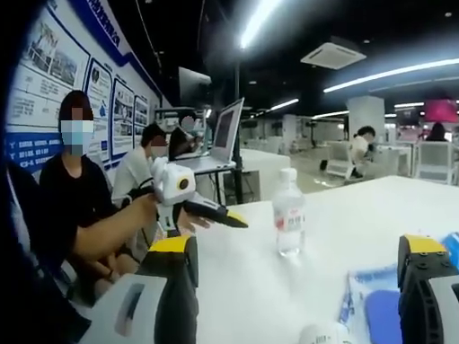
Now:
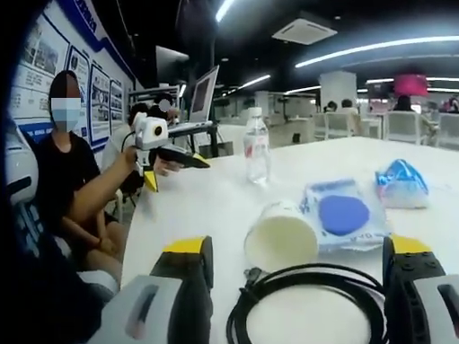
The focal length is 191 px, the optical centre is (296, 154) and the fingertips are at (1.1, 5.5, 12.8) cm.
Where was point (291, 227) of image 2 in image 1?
out of view
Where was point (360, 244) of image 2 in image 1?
out of view
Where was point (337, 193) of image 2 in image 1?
[386, 286]
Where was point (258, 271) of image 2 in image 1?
out of view
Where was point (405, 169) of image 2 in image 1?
out of view
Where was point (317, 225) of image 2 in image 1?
[364, 338]
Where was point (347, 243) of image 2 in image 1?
out of view
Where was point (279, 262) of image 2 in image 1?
out of view
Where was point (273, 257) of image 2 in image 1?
out of view
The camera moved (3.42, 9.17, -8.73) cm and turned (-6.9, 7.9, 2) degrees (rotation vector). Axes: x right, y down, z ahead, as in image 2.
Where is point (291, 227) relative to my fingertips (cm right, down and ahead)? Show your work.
In image 1: out of view, so can't triangulate
Depth by eye ~ 16.3 cm
Right of the camera ~ -0.5 cm
Down from the camera ~ 6.7 cm
From the fingertips = (right, down, depth) - fingertips = (-0.5, 6.7, 16.3) - (1.1, 5.5, 12.8) = (-1.6, 1.2, 3.5) cm
Would the fingertips close on that exact spot? no
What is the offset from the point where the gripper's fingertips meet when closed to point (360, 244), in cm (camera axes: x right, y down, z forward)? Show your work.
In image 1: out of view, so can't triangulate
Depth by eye ~ 18.1 cm
Right of the camera ~ 6.9 cm
Down from the camera ~ 9.8 cm
From the fingertips = (right, down, depth) - fingertips = (6.9, 9.8, 18.1) - (1.1, 5.5, 12.8) = (5.8, 4.3, 5.3) cm
Would the fingertips close on that exact spot? no
